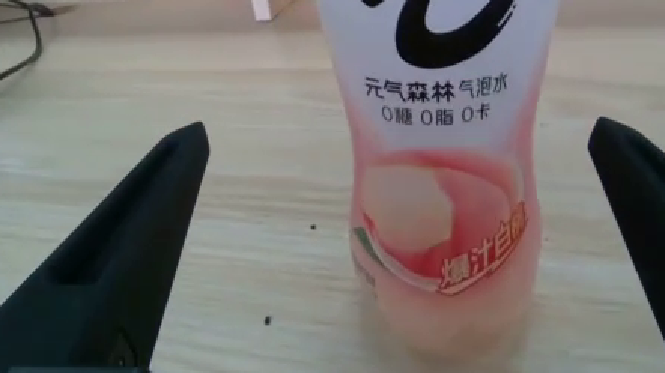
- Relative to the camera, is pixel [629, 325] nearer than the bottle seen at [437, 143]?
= No
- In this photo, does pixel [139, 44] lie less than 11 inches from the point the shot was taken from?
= No
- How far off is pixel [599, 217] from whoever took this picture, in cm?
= 21
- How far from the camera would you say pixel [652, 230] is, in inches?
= 4
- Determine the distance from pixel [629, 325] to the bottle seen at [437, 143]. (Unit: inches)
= 4
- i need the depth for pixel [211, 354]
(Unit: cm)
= 19
